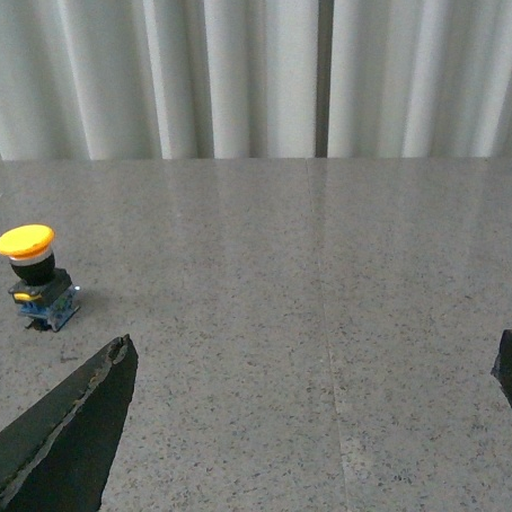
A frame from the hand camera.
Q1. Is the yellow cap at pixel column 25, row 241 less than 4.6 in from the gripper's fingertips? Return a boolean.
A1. false

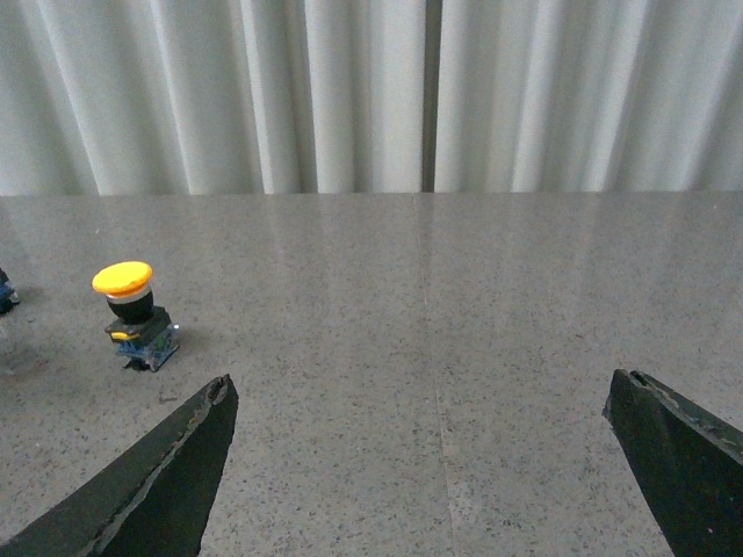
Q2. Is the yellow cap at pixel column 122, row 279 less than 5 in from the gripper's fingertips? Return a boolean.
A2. false

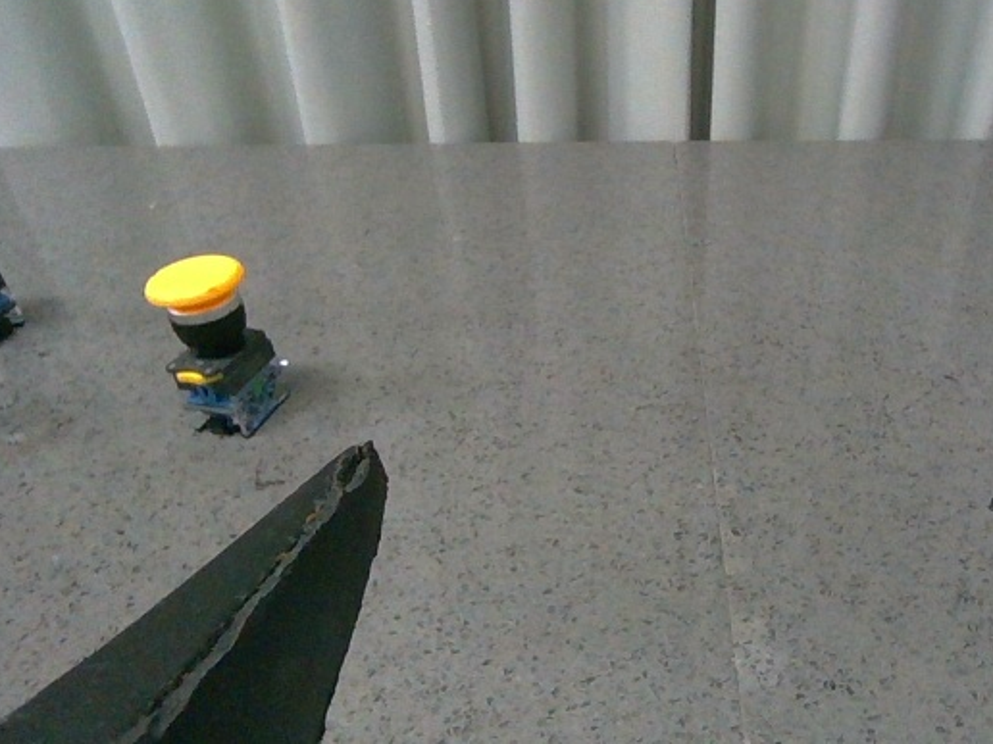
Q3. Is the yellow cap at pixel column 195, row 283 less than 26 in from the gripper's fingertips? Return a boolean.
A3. true

